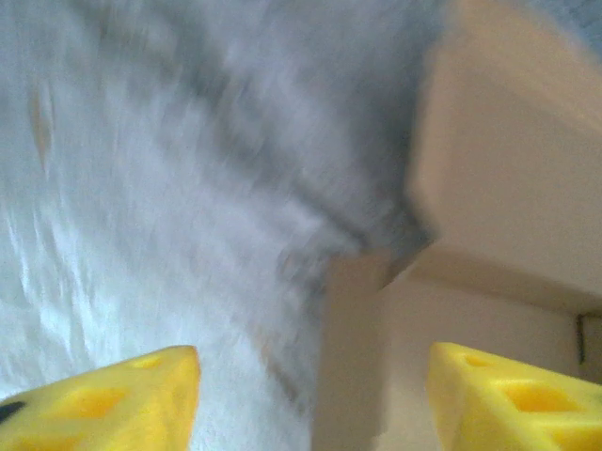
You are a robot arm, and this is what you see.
How far is the spot at pixel 41,218 from where the picture was taken? Roughly is fine. 229 millimetres
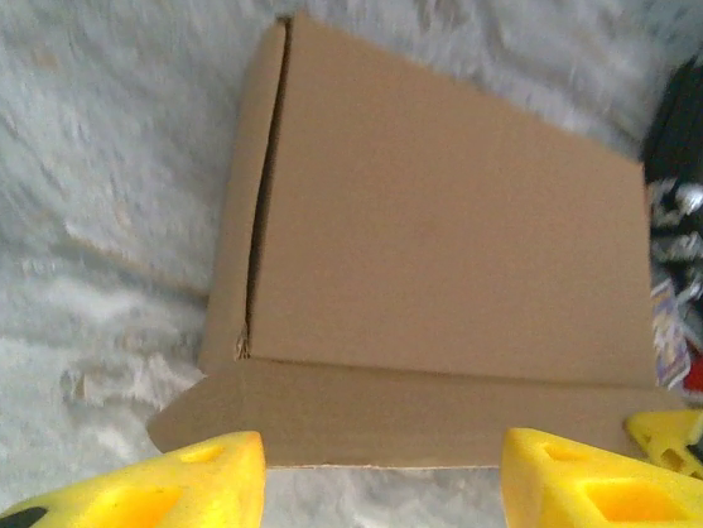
How far is the spot at pixel 37,374 from where the picture was taken? Roughly is fine. 213 millimetres
